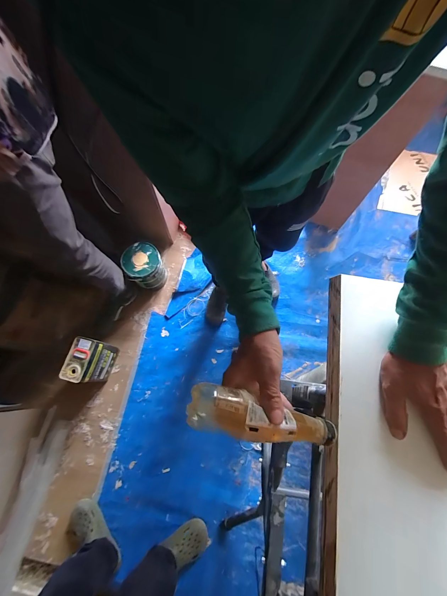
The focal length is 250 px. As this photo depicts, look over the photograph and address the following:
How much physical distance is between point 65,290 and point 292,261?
4.003 feet

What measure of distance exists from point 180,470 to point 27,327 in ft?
3.313

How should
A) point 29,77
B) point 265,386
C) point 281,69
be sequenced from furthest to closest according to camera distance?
point 29,77
point 265,386
point 281,69

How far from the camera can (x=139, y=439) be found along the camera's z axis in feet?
3.756

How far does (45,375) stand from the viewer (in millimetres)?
1256

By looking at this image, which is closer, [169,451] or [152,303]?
[169,451]

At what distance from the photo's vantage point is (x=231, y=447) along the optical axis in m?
1.136

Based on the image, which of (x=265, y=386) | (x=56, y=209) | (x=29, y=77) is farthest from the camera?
(x=56, y=209)

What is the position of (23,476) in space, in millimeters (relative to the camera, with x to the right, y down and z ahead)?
(-872, 779, 1090)

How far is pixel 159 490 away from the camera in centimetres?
108.3

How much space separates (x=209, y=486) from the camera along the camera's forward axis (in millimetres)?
1094

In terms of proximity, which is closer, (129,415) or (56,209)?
(56,209)

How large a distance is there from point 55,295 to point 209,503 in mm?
1233

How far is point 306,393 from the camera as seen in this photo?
56.9cm

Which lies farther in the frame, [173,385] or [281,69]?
[173,385]

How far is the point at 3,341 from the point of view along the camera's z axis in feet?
3.753

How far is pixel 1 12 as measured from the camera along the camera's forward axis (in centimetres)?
47.1

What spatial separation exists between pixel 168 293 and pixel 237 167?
110.6 centimetres

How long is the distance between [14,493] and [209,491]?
0.843 metres

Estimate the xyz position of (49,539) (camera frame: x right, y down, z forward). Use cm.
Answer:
(-70.9, 98.4, 102.0)

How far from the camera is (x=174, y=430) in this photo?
114.6 centimetres

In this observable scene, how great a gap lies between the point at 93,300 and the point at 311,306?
3.859 feet

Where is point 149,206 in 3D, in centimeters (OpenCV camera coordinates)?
(-40.0, -49.7, 136.0)
